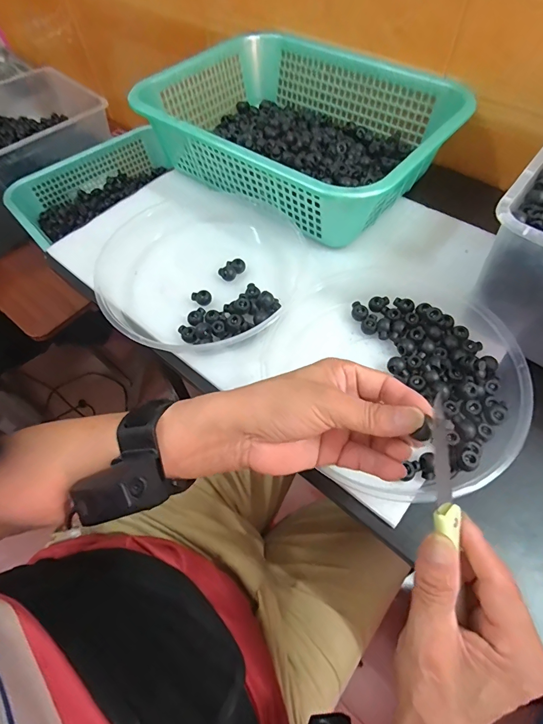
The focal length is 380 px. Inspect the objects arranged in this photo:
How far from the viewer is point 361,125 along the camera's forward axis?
23.01 inches

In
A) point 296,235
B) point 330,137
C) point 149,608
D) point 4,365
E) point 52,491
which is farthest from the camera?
point 4,365

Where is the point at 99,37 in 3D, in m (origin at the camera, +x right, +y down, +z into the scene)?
(-0.460, -0.869, 1.019)

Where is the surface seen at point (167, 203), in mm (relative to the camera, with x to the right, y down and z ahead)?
(-137, -208, 502)

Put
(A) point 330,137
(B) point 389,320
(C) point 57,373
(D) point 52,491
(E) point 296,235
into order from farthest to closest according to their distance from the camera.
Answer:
(C) point 57,373
(A) point 330,137
(E) point 296,235
(B) point 389,320
(D) point 52,491

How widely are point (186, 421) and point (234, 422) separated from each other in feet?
0.116

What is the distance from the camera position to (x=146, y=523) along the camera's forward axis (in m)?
0.440

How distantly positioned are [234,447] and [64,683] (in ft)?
0.559

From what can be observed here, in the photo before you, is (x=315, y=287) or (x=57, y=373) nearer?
(x=315, y=287)

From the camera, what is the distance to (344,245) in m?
0.475

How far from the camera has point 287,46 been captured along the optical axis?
59.4cm

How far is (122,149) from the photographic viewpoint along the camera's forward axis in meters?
0.867

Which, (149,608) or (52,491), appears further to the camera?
(149,608)

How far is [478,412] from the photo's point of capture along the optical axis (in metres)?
0.345

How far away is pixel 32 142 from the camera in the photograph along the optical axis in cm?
77.9

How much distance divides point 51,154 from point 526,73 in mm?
877

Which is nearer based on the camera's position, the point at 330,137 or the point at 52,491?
the point at 52,491

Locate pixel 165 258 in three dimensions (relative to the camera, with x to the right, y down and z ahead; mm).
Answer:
(-129, -126, 465)

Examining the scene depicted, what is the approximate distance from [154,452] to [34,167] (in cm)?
85.2

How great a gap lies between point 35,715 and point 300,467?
0.203 m

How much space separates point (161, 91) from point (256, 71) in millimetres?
190

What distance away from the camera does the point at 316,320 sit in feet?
1.378

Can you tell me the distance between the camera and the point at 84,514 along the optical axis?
252 millimetres
